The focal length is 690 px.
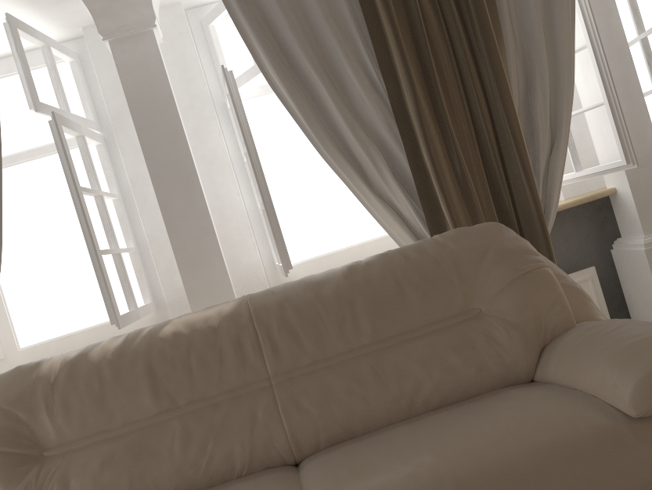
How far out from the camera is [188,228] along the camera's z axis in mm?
3044

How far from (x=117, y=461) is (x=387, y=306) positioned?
0.84 metres

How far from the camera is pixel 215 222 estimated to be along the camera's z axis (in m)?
3.42

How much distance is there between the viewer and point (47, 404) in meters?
1.92

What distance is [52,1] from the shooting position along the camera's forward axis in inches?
117

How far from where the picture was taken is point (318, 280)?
2138 millimetres

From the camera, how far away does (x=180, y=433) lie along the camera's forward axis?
185cm

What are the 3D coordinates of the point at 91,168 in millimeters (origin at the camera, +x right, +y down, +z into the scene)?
(-1053, -342, 3114)

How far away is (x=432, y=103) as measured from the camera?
108 inches

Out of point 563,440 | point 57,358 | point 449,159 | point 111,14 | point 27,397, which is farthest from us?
point 111,14

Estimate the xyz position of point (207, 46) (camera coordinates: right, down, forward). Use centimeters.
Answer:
(-61, -101, 353)

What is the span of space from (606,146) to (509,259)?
163 cm

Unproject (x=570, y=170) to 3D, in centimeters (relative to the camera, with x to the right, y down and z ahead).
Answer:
(128, -39, 364)

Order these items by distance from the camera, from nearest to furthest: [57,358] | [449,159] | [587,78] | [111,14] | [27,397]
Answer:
[27,397], [57,358], [449,159], [111,14], [587,78]

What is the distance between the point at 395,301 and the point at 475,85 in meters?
1.15

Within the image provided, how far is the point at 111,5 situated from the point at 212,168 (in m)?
0.87

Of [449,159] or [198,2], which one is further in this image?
[198,2]

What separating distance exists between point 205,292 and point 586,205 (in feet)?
6.66

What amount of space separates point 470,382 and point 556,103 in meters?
1.49

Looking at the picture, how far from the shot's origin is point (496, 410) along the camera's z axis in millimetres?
1699

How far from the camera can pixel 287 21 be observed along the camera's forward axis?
272 cm

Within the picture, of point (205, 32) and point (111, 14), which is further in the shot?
point (205, 32)

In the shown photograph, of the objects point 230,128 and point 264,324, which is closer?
point 264,324
